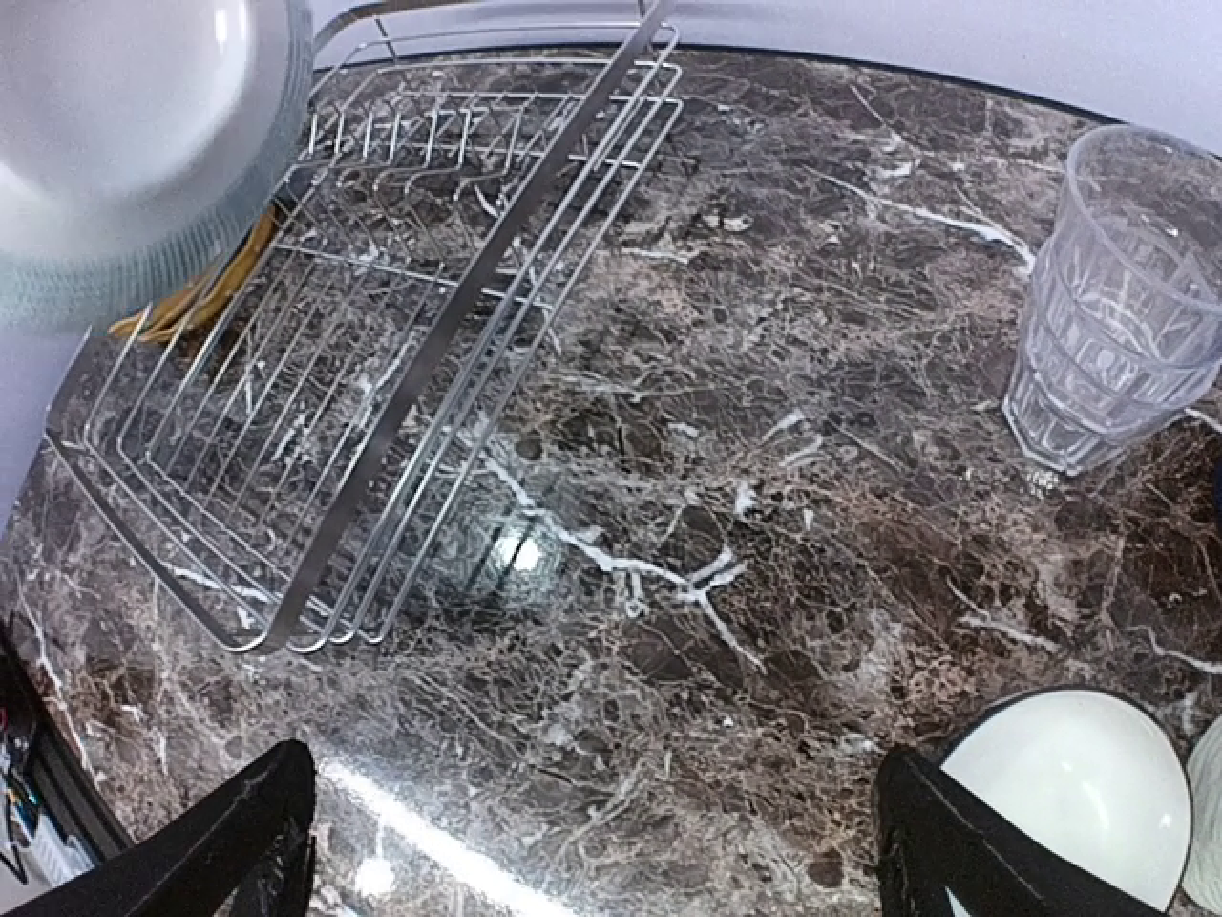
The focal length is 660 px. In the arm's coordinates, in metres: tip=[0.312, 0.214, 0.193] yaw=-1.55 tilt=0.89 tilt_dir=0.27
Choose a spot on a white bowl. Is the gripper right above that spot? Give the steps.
White bowl: pixel (1072, 763)
Where the gripper would land: (725, 746)
Gap right in the image: about 0.127 m
Gap up in the image: about -0.019 m
Image right, in the arm's axes = (cos(yaw), sin(yaw)) = (cos(-1.55), sin(-1.55)) = (0.021, -1.000)
Image up, in the arm's axes = (-sin(yaw), cos(yaw)) = (1.000, 0.021)
Move = gap right * image right + gap up * image up = 0.127 * (0.021, -1.000) + (-0.019) * (1.000, 0.021) = (-0.016, -0.127) m
Target = tip + move = (0.312, 0.214) + (-0.016, -0.127) = (0.296, 0.087) m
Length of the move = sqrt((-0.016)^2 + (-0.127)^2) = 0.128 m
Lined up (within 0.02 m)? 0.128 >= 0.02, so no
